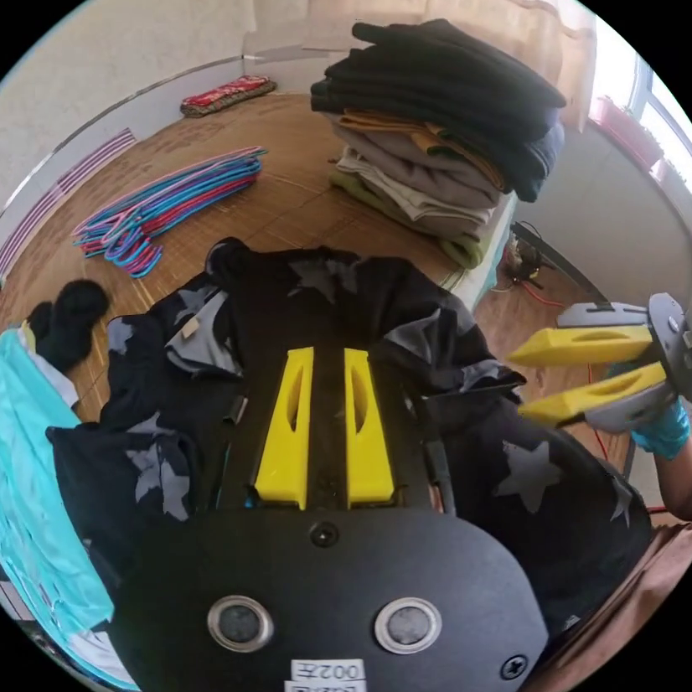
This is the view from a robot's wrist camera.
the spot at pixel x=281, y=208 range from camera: 14.8 inches
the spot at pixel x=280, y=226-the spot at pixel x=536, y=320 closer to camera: The spot at pixel x=280, y=226
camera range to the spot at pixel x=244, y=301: 10.2 inches
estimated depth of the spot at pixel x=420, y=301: 9.5 inches
